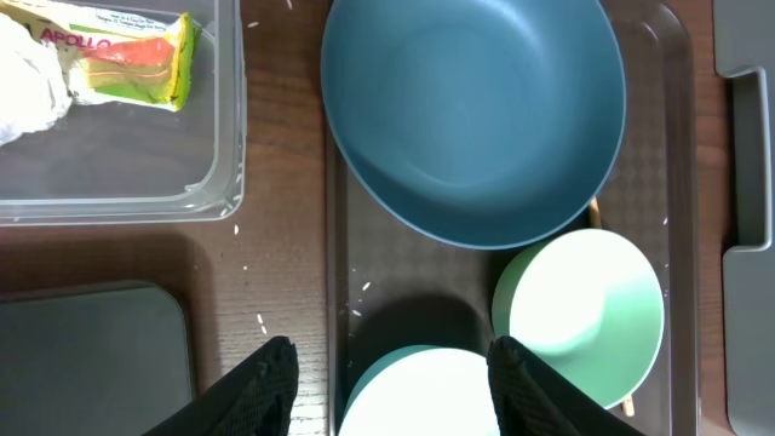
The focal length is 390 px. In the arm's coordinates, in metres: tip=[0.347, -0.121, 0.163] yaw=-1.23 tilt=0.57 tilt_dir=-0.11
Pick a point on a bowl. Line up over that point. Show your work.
Bowl: at (577, 300)
Where the gripper would land: (317, 280)
Offset right in the picture ~ 0.197 m
Offset up in the picture ~ -0.018 m
Picture right, in the arm's axes = (cos(yaw), sin(yaw)) = (cos(-1.23), sin(-1.23)) = (0.334, -0.942)
Picture up, in the arm's axes = (-sin(yaw), cos(yaw)) = (0.942, 0.334)
Move = offset right * picture right + offset up * picture up = 0.197 * (0.334, -0.942) + (-0.018) * (0.942, 0.334) = (0.049, -0.192) m
Goal = tip + move = (0.347, -0.121) + (0.049, -0.192) = (0.396, -0.313) m
Distance to move = sqrt(0.049**2 + (-0.192)**2) = 0.198 m
Lined up before moving (within 0.02 m)? 0.198 >= 0.02, so no
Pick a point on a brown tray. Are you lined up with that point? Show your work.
Brown tray: at (431, 279)
Where the gripper would land: (317, 280)
Offset right in the picture ~ 0.079 m
Offset up in the picture ~ 0.001 m
Picture right, in the arm's axes = (cos(yaw), sin(yaw)) = (cos(-1.23), sin(-1.23)) = (0.334, -0.942)
Picture up, in the arm's axes = (-sin(yaw), cos(yaw)) = (0.942, 0.334)
Move = offset right * picture right + offset up * picture up = 0.079 * (0.334, -0.942) + 0.001 * (0.942, 0.334) = (0.027, -0.074) m
Goal = tip + move = (0.347, -0.121) + (0.027, -0.074) = (0.374, -0.195) m
Distance to move = sqrt(0.027**2 + (-0.074)**2) = 0.079 m
Lined up (within 0.02 m)? 0.079 >= 0.02, so no
